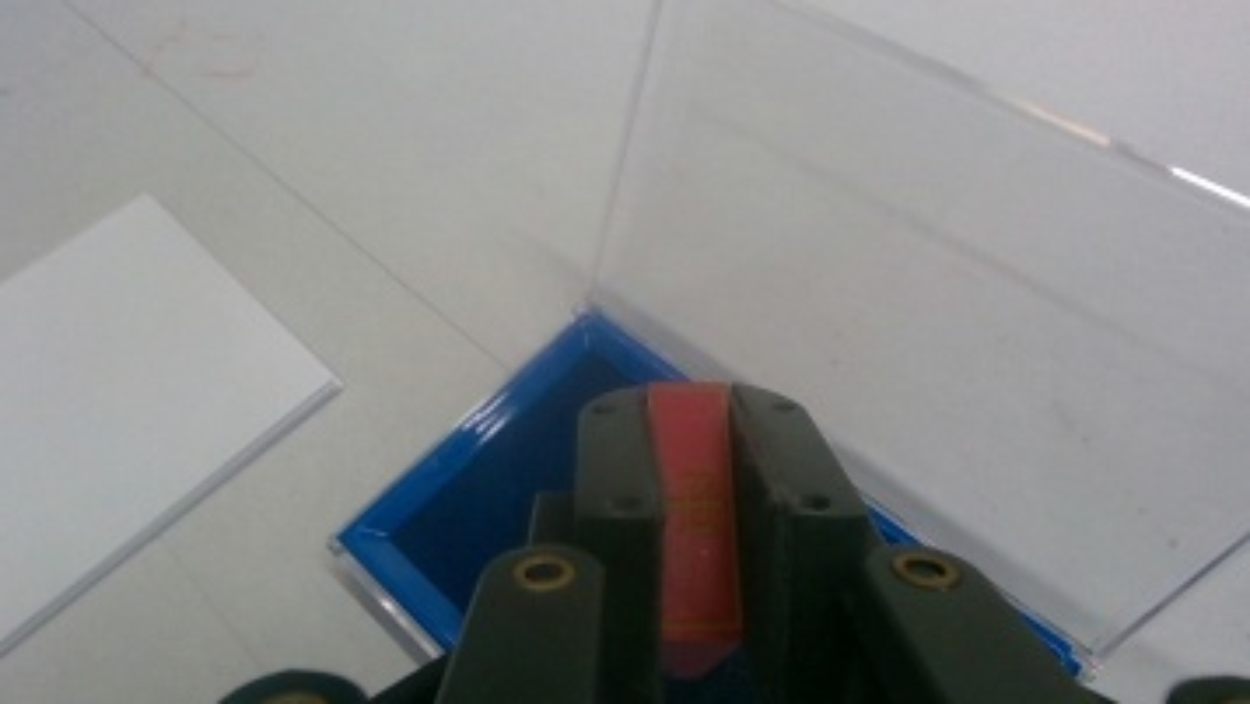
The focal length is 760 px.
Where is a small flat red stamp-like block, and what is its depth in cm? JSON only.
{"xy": [698, 523], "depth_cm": 9.6}
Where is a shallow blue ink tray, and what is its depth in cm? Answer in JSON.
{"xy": [453, 499], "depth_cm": 16.9}
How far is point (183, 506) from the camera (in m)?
0.19
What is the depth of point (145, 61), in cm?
28.5
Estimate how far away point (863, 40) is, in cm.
26.9
